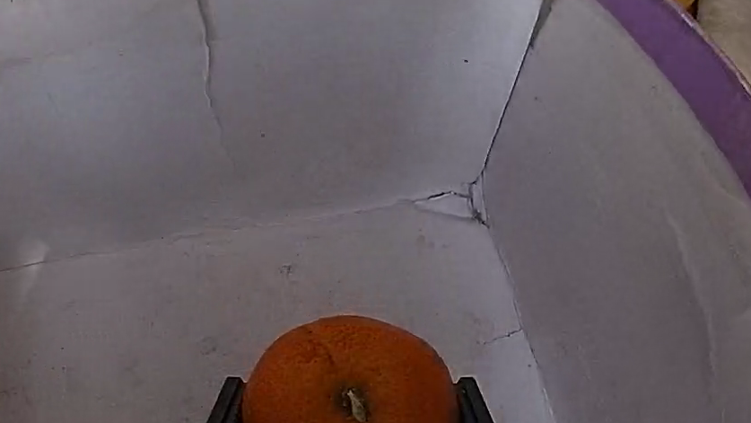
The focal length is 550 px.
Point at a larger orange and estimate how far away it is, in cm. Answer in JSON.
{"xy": [348, 421], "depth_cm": 9.4}
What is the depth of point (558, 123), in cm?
13.8
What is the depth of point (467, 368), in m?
0.172
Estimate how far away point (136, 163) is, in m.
0.154
